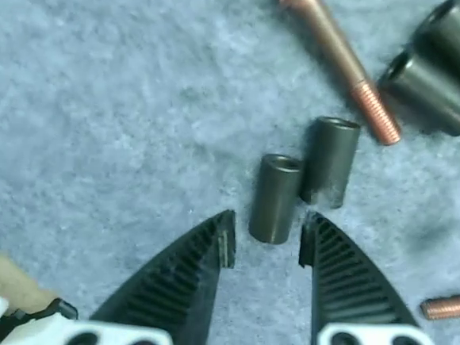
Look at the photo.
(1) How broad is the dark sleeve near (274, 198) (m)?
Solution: 0.017
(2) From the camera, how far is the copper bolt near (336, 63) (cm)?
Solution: 13.2
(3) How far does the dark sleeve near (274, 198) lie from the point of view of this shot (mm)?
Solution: 141
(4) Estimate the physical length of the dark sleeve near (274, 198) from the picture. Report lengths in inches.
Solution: 1.4
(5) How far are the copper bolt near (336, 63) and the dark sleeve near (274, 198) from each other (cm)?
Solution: 5.7
